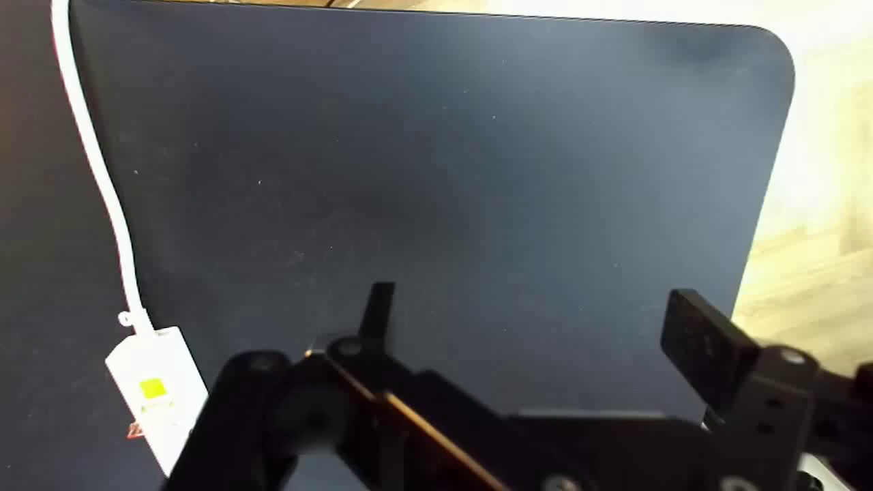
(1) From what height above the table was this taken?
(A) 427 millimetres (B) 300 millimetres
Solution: (A) 427 millimetres
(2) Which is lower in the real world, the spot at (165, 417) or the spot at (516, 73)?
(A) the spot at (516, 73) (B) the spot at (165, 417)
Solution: (A) the spot at (516, 73)
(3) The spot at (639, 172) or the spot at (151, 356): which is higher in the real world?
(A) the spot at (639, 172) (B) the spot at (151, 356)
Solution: (B) the spot at (151, 356)
